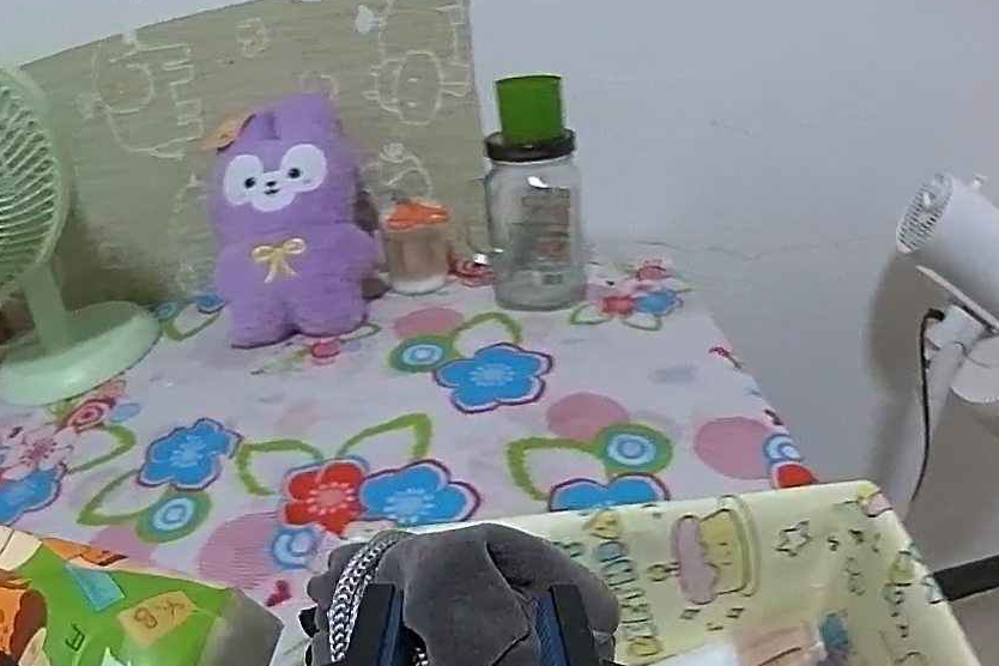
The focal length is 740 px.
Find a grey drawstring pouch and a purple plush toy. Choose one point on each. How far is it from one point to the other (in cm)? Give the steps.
Grey drawstring pouch: pixel (476, 597), depth ~ 12.0 cm
Purple plush toy: pixel (284, 225), depth ~ 57.0 cm
Difference in the image plane ~ 24.0 cm
Depth difference = 57.0 - 12.0 = 45.0 cm
Total distance = sqrt(difference in the image plane**2 + depth difference**2) = sqrt(24.0**2 + 45.0**2) = 51.0 cm
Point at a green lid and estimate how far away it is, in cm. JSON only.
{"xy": [531, 109], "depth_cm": 51.4}
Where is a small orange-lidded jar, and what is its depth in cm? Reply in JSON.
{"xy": [418, 249], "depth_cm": 62.8}
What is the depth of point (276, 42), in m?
0.59
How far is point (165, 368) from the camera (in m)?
0.59
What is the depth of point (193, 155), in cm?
64.4
